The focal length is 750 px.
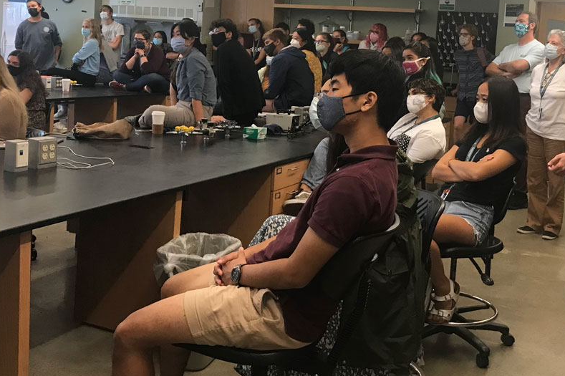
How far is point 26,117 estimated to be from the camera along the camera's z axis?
415cm

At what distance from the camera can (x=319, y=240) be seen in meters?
1.97

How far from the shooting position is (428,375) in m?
3.24

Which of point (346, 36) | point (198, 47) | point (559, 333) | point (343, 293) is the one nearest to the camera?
point (343, 293)

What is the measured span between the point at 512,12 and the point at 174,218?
6928mm

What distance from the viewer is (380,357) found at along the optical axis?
7.01ft

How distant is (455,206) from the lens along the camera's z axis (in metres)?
3.51

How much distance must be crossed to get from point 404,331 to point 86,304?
182 centimetres

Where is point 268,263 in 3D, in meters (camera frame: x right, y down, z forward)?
(-0.04, 0.21, 2.07)

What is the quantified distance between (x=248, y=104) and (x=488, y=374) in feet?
9.84

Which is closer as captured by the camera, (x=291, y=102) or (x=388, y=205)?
(x=388, y=205)

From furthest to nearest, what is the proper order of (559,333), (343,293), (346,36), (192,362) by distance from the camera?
(346,36)
(559,333)
(192,362)
(343,293)

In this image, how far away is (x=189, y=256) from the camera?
2.81 m

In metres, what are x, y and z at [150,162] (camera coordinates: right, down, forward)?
(-0.64, -0.13, 3.64)

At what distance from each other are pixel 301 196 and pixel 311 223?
2107mm

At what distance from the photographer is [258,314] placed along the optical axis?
2.05 m

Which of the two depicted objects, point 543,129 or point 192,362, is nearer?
point 192,362

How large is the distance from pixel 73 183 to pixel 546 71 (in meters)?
4.31

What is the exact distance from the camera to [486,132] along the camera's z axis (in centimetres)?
361

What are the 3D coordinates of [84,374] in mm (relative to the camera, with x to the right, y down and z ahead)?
(-785, 739, 2986)

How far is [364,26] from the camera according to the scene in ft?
34.7

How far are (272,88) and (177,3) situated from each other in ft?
18.6
